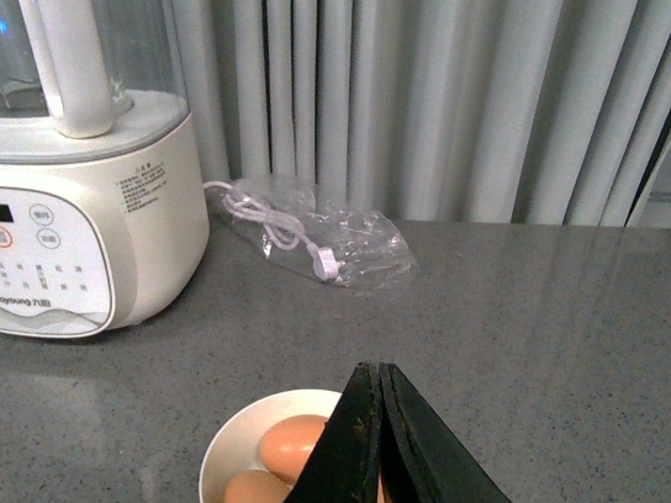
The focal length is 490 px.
Depth check: which is nearer the camera, the point at (616, 143) or the point at (196, 275)?
point at (196, 275)

What's the range from the camera to the point at (107, 52)? (in m) Round it. Digits only.
0.33

Please compute the straight-line distance between the point at (107, 52) and the point at (84, 313). (in m) Round it. Digits only.
0.19

Please determine how far apart the point at (196, 275) and the point at (241, 44) are. (in m) Round it. Digits only.
0.25

How far is it from the point at (317, 3) over to the point at (635, 228)? (in m) Round it. Digits only.
0.48

What's the range from the camera to the point at (241, 44)? (in m) Round it. Digits only.
0.53

How far away from the viewer does the point at (317, 3) sit? (in m) Round it. Digits only.
0.52

what is distance of the point at (84, 313) to the camera
(in m) Round it. Digits only.
0.37

